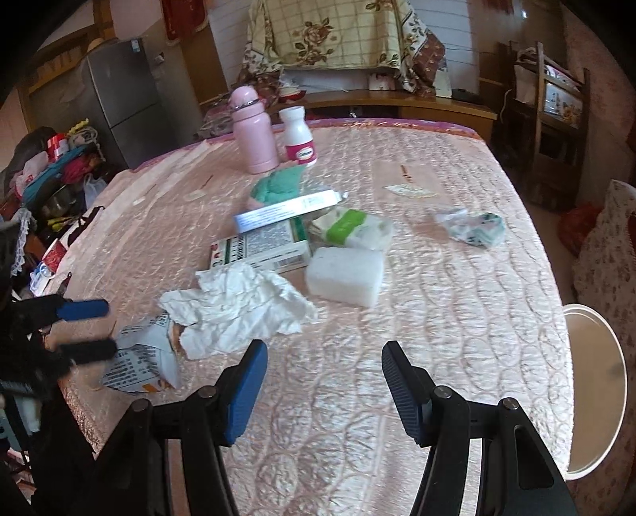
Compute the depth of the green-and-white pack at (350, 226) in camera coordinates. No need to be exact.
0.24 metres
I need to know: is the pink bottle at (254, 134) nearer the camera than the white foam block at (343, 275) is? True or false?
false
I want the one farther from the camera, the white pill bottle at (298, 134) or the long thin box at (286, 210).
the white pill bottle
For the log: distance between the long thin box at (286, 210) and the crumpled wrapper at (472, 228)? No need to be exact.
0.19 metres
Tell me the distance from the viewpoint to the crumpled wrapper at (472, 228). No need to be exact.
0.21 metres
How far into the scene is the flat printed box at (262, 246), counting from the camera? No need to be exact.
0.23 metres
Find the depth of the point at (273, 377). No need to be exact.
0.17 metres
